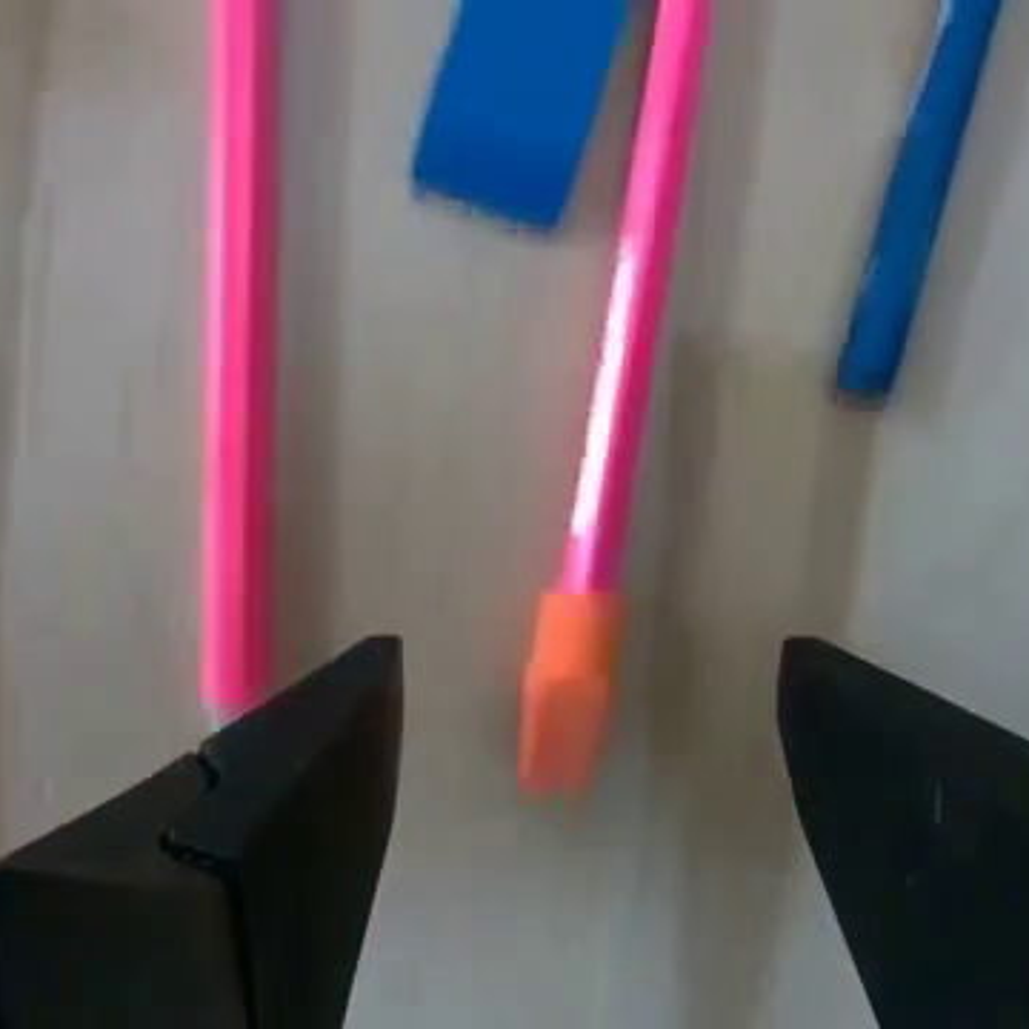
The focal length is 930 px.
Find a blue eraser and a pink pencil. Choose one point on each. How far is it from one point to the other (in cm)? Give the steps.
Blue eraser: at (518, 112), depth ≈ 12.1 cm
Pink pencil: at (610, 430), depth ≈ 12.1 cm
Offset in the image plane ≈ 4.3 cm
Depth offset = 12.1 - 12.1 = 0.0 cm
Distance = √(offset in the image plane² + depth offset²) = √(4.3² + 0.0²) = 4.3 cm
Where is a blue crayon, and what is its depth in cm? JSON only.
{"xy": [918, 201], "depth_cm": 12.7}
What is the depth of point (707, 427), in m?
0.13
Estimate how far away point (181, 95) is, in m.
0.12
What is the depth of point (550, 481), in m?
0.12
